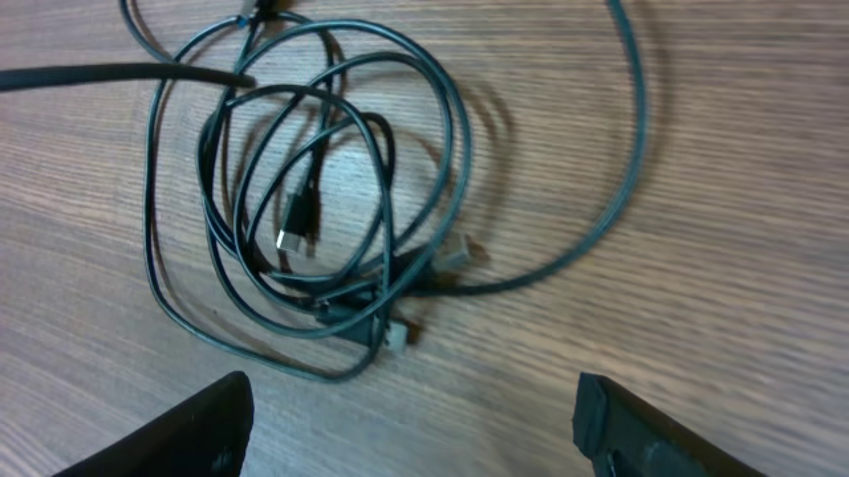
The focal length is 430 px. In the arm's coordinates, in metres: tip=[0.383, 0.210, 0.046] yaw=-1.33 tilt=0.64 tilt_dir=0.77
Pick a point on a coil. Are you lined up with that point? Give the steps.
Coil: at (319, 199)
Where the gripper would land, going straight down: (477, 357)
Offset right in the image ≈ -0.067 m
Offset up in the image ≈ 0.060 m
Image right, in the arm's axes = (cos(yaw), sin(yaw)) = (cos(-1.33), sin(-1.33)) = (0.238, -0.971)
Image up, in the arm's axes = (-sin(yaw), cos(yaw)) = (0.971, 0.238)
Move = offset right · image right + offset up · image up = -0.067 · (0.238, -0.971) + 0.060 · (0.971, 0.238) = (0.042, 0.079) m
New position = tip + move = (0.383, 0.210) + (0.042, 0.079) = (0.425, 0.289) m
Distance to move = √(0.042² + 0.079²) = 0.089 m
Lined up (within 0.02 m)? 0.089 ≥ 0.02, so no
